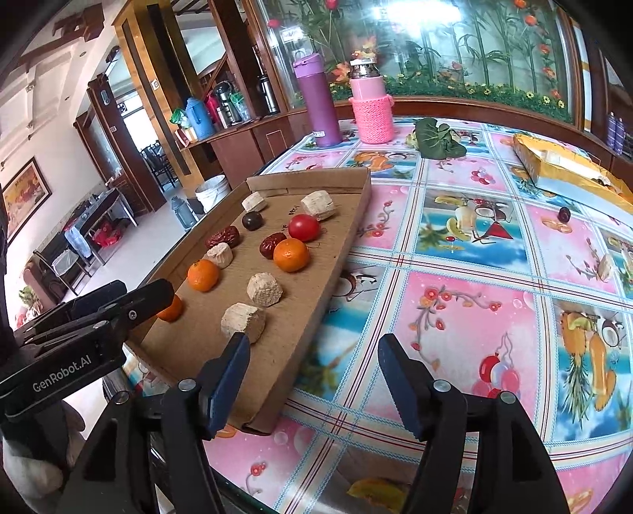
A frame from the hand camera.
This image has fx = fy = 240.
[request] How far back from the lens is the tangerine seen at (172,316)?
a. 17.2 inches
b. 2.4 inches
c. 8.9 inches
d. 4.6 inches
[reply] c. 8.9 inches
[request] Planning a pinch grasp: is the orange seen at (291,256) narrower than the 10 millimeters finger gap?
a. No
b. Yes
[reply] a. No
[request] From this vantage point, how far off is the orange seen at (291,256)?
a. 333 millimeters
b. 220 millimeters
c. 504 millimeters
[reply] b. 220 millimeters
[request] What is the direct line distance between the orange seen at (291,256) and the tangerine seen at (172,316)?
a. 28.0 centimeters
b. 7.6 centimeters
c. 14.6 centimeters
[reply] c. 14.6 centimeters
